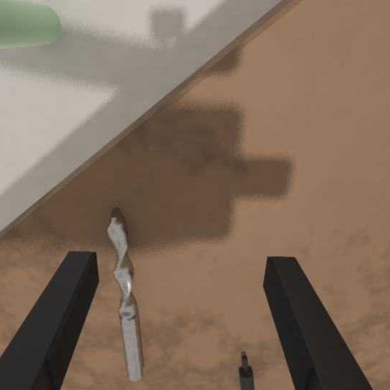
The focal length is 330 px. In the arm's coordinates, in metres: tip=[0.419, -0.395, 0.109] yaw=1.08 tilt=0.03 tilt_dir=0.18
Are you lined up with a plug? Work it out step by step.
Plug: pixel (246, 375)
Going straight down, the gripper lands at: (180, 168)
Offset right in the image ≈ 0.044 m
Offset up in the image ≈ -0.136 m
Image right, in the arm's axes = (cos(yaw), sin(yaw)) = (cos(1.08), sin(1.08)) = (0.471, 0.882)
Image up, in the arm's axes = (-sin(yaw), cos(yaw)) = (-0.882, 0.471)
Move = offset right × image right + offset up × image up = 0.044 × (0.471, 0.882) + (-0.136) × (-0.882, 0.471) = (0.141, -0.025) m
Target = tip + move = (0.419, -0.395) + (0.141, -0.025) = (0.560, -0.420) m
Distance to move = √(0.141² + (-0.025)²) = 0.143 m
Lined up (within 0.02 m)? 0.143 ≥ 0.02, so no
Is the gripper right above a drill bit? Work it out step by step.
Drill bit: pixel (128, 300)
Going straight down, the gripper lands at: (180, 168)
Offset right in the image ≈ -0.027 m
Offset up in the image ≈ -0.073 m
Image right, in the arm's axes = (cos(yaw), sin(yaw)) = (cos(1.08), sin(1.08)) = (0.471, 0.882)
Image up, in the arm's axes = (-sin(yaw), cos(yaw)) = (-0.882, 0.471)
Move = offset right × image right + offset up × image up = -0.027 × (0.471, 0.882) + (-0.073) × (-0.882, 0.471) = (0.052, -0.058) m
Target = tip + move = (0.419, -0.395) + (0.052, -0.058) = (0.471, -0.453) m
Distance to move = √(0.052² + (-0.058)²) = 0.078 m
Lined up (within 0.02 m)? 0.078 ≥ 0.02, so no
